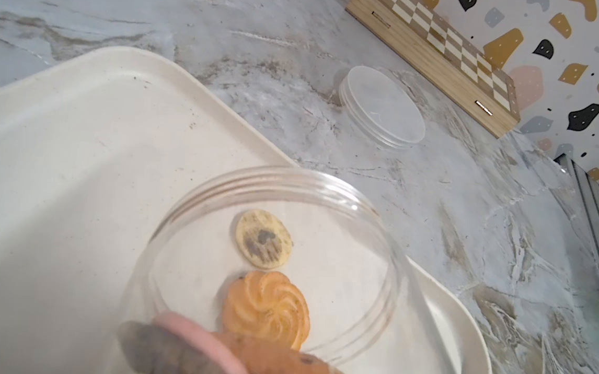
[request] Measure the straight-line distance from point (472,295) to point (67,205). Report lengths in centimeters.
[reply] 25.4
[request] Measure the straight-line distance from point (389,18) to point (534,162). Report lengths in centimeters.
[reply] 25.7
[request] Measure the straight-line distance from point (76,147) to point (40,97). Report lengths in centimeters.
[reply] 2.7
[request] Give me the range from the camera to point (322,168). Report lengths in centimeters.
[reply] 24.3
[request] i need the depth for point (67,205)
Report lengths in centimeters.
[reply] 13.6
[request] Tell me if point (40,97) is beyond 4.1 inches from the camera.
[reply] Yes
